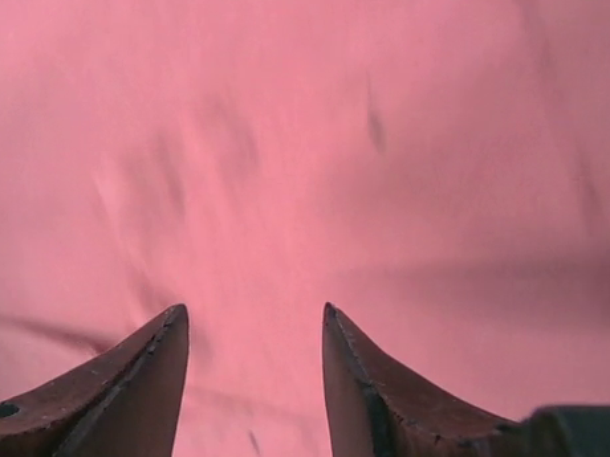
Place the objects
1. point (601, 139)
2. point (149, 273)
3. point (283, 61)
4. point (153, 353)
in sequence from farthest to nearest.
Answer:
point (149, 273)
point (283, 61)
point (601, 139)
point (153, 353)

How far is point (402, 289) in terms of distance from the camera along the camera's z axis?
20.8 centimetres

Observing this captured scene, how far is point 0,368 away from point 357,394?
0.941 feet

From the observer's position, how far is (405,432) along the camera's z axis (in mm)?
63

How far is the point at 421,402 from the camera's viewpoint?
0.082 metres

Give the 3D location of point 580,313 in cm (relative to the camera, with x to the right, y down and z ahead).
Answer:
(9.7, 3.0, 18.9)

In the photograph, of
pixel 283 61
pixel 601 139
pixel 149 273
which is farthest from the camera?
pixel 149 273

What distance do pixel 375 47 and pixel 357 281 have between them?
9.0 centimetres

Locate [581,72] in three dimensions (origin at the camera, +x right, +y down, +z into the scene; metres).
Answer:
(0.090, -0.051, 0.177)

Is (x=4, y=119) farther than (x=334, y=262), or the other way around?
(x=4, y=119)

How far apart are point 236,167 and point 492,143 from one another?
10.1cm

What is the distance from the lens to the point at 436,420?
0.072m

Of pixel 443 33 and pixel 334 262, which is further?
pixel 334 262

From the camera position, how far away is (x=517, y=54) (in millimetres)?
182

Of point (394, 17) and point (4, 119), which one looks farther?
point (4, 119)

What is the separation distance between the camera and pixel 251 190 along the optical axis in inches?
8.73

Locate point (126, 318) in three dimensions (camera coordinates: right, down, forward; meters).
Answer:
(-0.090, 0.045, 0.256)

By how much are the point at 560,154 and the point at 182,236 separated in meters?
0.155

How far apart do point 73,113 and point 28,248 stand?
80 millimetres

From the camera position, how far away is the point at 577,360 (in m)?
0.191

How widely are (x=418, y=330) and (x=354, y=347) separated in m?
0.105

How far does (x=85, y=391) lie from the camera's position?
0.084 m

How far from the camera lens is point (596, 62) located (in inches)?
6.92
